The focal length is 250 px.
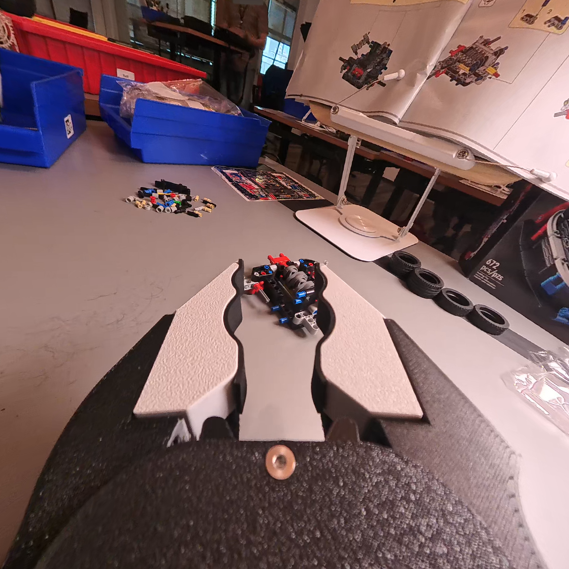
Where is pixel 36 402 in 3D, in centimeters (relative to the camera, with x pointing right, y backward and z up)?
(-14.5, -14.3, -6.9)

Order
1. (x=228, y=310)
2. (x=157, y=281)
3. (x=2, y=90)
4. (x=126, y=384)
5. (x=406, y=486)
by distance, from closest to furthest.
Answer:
(x=406, y=486) < (x=126, y=384) < (x=228, y=310) < (x=157, y=281) < (x=2, y=90)

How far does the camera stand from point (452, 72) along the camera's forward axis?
308 mm

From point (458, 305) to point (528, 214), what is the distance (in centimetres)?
17.4

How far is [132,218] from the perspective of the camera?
0.32 m

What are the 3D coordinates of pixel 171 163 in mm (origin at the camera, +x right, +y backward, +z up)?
(-225, -498, 241)

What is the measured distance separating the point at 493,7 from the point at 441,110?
0.374 ft

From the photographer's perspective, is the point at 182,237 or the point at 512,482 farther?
the point at 182,237

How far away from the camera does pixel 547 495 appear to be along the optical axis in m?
0.18

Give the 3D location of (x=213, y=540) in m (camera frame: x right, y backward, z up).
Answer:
(-0.011, -0.040, -0.041)

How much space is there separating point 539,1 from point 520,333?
1.212 feet

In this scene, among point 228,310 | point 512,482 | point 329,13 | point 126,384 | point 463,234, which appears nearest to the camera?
point 126,384

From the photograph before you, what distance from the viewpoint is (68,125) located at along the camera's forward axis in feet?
1.40

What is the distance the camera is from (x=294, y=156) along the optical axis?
8.554 feet

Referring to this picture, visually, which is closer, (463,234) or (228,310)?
(228,310)

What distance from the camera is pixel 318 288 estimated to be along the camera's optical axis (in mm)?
126

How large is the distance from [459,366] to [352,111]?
1.190ft

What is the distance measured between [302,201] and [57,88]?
0.42 metres

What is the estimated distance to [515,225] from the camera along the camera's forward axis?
367mm

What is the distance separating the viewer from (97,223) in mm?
291

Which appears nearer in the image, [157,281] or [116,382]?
[116,382]

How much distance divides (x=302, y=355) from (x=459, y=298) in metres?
0.26

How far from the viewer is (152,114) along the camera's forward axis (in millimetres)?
421
